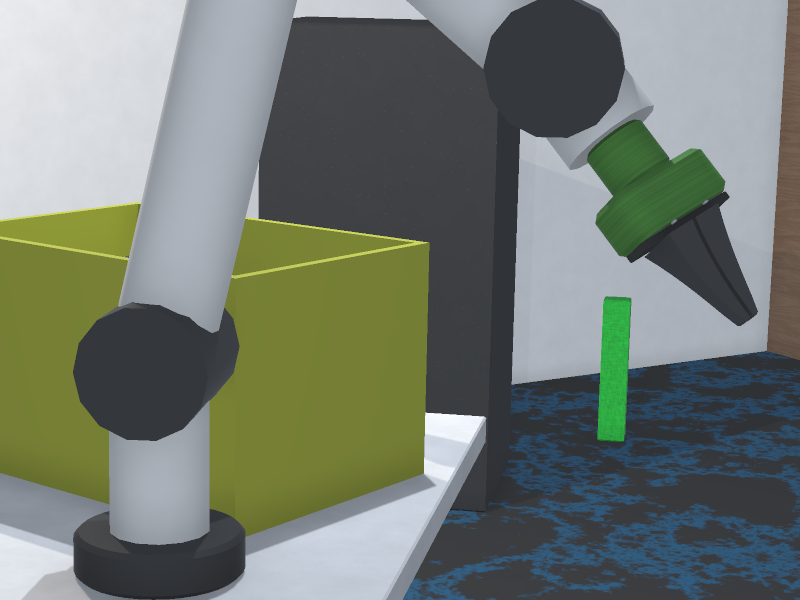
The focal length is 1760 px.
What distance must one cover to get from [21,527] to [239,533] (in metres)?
0.223

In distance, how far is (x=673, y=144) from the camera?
16.764 ft

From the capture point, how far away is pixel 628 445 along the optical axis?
434.1 centimetres

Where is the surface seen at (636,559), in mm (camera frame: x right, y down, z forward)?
(470, 516, 3506)

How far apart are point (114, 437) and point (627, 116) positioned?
453 millimetres

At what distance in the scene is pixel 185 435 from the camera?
1.329 meters

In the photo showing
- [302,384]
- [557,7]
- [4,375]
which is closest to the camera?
[557,7]

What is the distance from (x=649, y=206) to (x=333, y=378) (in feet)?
1.252

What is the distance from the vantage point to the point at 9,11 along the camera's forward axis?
13.116 ft

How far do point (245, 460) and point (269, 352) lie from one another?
91 millimetres

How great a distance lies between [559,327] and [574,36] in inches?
147.96

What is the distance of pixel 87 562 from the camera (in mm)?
1332

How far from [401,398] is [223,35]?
1.547 ft

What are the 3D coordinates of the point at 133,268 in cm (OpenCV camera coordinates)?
(-19.8, -2.3, 131.2)

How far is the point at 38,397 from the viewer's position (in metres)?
1.585

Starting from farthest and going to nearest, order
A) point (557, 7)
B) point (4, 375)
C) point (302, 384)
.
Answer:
point (4, 375) > point (302, 384) > point (557, 7)

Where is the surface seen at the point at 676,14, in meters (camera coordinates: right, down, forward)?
(0.789, -0.814, 5.033)

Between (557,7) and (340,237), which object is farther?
(340,237)

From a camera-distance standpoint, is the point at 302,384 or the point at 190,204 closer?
the point at 190,204

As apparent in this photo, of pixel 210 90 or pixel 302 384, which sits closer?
pixel 210 90

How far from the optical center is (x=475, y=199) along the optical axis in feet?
12.017

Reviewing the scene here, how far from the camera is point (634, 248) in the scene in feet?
4.207

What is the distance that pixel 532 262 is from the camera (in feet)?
16.110
